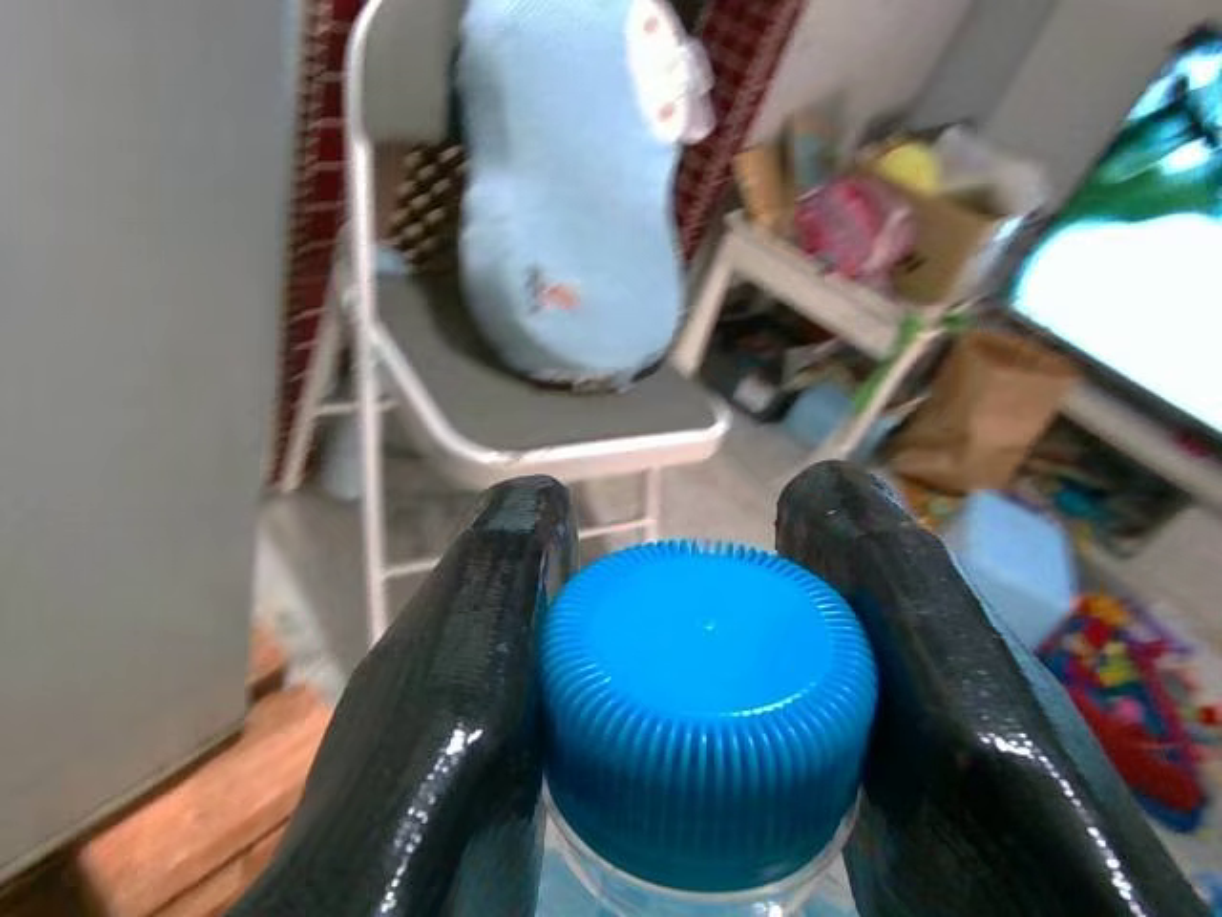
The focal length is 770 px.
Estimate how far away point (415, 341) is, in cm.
85.6
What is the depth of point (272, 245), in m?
0.389
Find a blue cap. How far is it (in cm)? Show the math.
Location: (709, 705)
Endpoints: (546, 726), (869, 736)
Apparent size = √((869 - 546)² + (736 - 726)²) = 323 px
True size ≈ 2.7 cm
Depth = focal length × true size / apparent size = 770 × 2.7 / 323 = 6.4 cm
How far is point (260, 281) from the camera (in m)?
0.398
